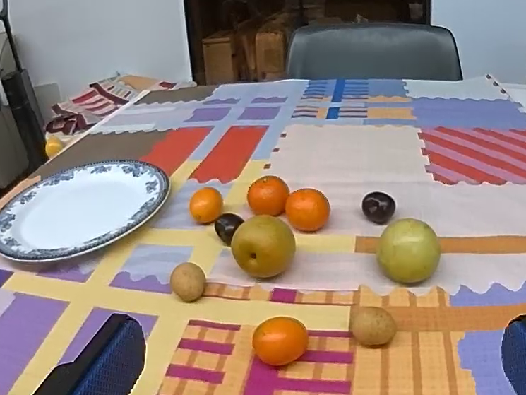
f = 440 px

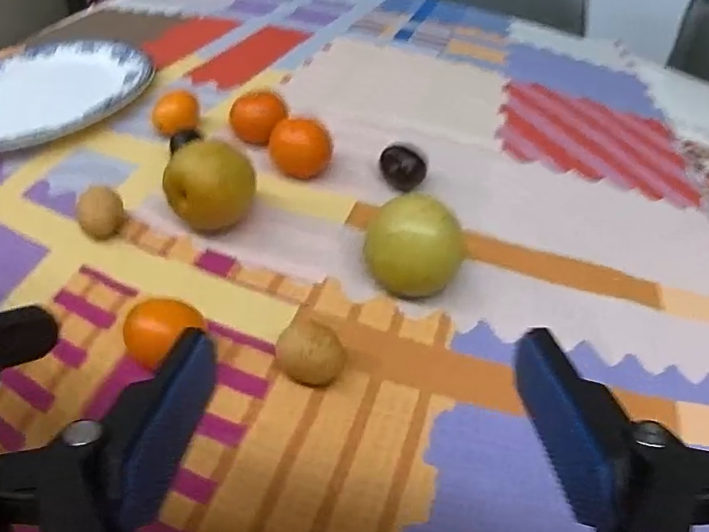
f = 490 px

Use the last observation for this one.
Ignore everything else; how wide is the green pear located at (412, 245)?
4.7 cm

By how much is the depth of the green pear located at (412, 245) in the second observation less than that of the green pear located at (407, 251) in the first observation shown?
8.9 cm

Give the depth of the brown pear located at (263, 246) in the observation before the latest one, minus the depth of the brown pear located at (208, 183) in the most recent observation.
8.3 cm

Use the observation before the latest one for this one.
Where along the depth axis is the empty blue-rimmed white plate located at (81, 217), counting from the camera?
41.6 cm

